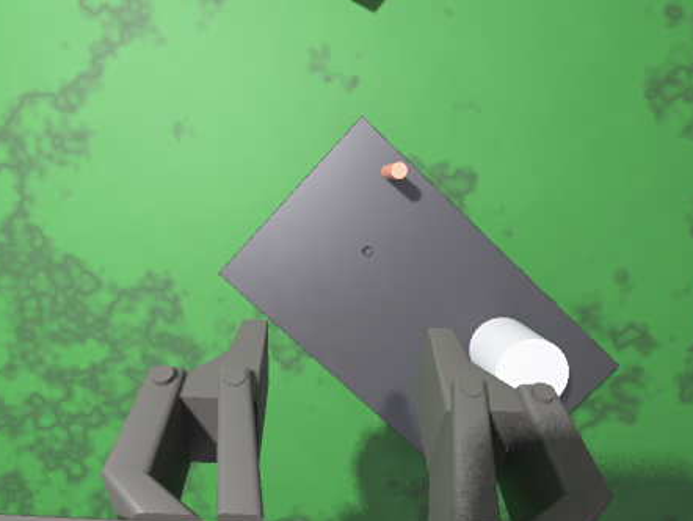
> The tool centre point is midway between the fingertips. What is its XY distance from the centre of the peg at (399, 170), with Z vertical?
5.9 centimetres.
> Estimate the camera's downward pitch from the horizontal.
80°.
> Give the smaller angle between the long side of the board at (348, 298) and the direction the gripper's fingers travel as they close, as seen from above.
40°.
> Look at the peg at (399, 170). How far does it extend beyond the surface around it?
3.2 centimetres.
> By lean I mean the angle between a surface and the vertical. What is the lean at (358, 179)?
90°.
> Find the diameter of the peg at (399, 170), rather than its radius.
0.7 centimetres.
